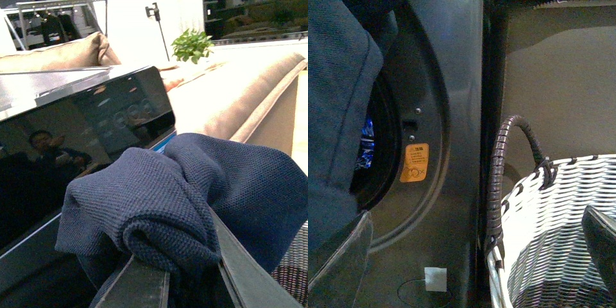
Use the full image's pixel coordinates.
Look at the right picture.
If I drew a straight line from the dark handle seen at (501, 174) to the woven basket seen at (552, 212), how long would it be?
20.3 centimetres
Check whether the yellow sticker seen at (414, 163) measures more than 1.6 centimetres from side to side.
yes
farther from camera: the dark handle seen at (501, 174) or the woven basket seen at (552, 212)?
the woven basket
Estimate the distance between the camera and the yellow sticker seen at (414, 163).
35.5 centimetres
